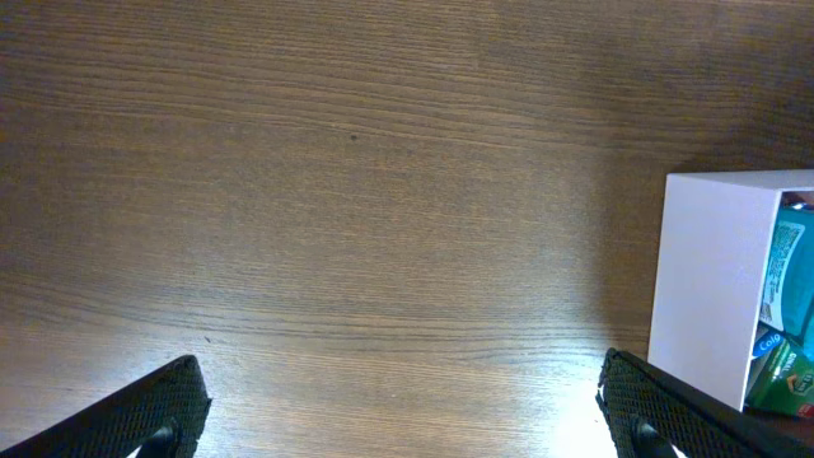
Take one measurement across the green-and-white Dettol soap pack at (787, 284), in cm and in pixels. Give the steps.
Real span ≈ 6.9 cm
Edges: (787, 209), (787, 339)
Span in the image = 339 − 209 = 130 px
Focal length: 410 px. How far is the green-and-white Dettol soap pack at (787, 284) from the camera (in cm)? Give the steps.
Distance = focal length × real span / span in the image = 410 × 6.9 / 130 = 21.8 cm
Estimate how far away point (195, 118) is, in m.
0.295
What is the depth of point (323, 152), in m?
0.298
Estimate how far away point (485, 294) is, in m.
0.318
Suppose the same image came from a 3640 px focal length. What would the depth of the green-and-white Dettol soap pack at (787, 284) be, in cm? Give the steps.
Distance = focal length × real span / span in the image = 3640 × 6.9 / 130 = 193.2 cm
